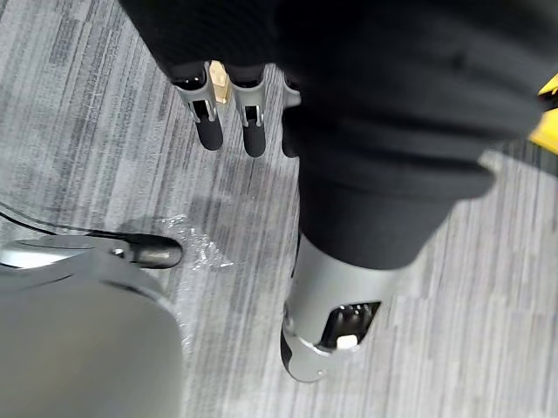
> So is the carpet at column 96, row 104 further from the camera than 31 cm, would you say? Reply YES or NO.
YES.
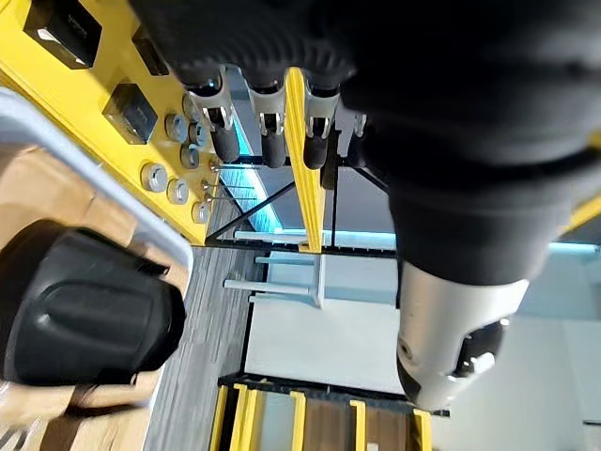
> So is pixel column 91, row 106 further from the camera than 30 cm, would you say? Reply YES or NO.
YES.
